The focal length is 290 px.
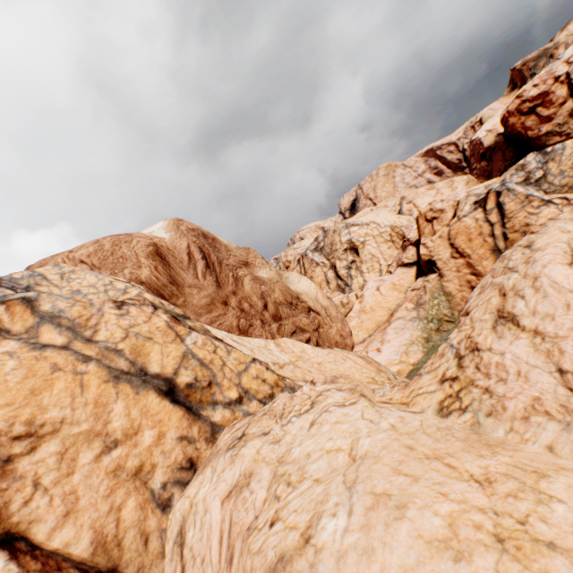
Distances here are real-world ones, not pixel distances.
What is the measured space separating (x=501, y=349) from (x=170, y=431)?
19.5ft

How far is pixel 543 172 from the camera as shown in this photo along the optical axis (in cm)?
1689

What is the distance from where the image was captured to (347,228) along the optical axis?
39.5 meters

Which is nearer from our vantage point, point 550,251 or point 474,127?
point 550,251

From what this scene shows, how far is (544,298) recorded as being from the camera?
376 centimetres

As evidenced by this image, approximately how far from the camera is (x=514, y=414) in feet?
10.9

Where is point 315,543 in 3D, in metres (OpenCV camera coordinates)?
(0.25, 2.24, 2.49)

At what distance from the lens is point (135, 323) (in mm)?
7047

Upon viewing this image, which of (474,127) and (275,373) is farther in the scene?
(474,127)

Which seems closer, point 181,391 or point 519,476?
point 519,476

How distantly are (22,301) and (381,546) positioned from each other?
7323 mm

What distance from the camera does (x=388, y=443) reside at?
3406mm

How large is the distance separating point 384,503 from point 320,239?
42.8 metres

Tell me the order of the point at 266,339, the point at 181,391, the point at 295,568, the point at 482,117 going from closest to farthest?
the point at 295,568, the point at 181,391, the point at 266,339, the point at 482,117

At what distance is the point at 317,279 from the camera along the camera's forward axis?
4041 cm

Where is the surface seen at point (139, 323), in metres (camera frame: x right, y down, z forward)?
(-3.66, 0.92, 7.12)

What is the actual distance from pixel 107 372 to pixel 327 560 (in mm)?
5243

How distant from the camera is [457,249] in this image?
1959 centimetres

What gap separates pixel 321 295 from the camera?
67.4 ft

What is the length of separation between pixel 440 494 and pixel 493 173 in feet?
232

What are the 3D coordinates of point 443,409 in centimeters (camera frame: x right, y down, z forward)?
(217, 170, 395)

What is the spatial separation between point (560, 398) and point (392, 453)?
1.91 metres

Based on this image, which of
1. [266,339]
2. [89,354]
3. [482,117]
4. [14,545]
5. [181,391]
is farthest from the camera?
[482,117]
